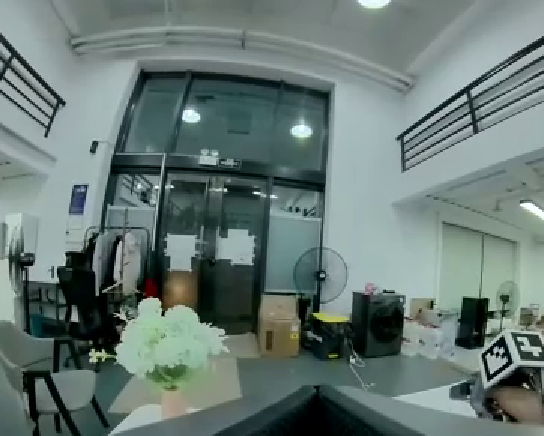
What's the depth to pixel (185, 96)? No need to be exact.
433 cm
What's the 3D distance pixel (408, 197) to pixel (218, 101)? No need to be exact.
394 cm
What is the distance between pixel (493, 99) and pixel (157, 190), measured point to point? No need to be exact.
514 cm
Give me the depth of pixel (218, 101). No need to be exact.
442 cm
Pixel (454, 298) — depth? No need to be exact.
390 cm
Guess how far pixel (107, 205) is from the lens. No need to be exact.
370 cm
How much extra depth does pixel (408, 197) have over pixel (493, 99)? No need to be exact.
154 cm
